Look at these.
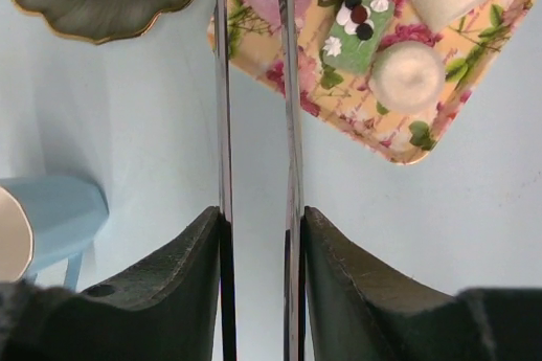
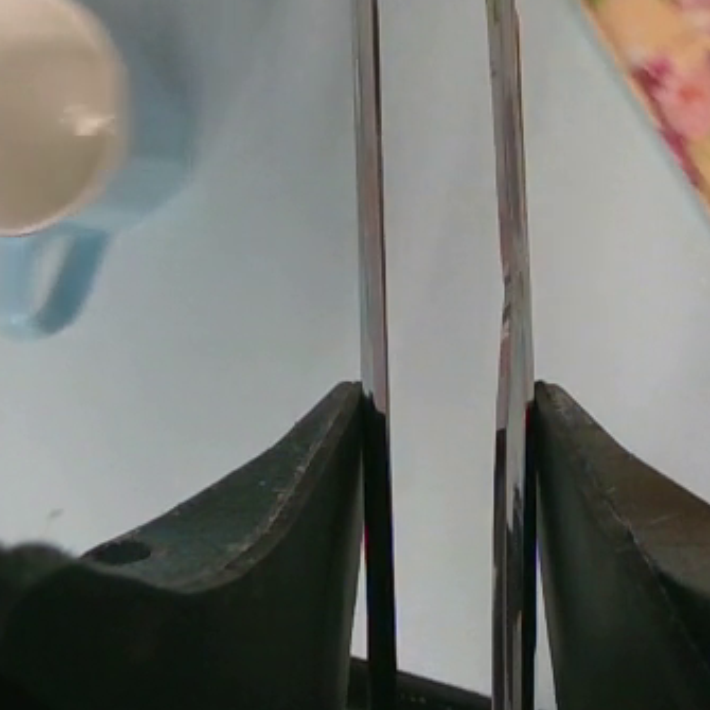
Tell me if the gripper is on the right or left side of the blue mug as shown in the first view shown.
right
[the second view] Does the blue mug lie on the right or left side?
left
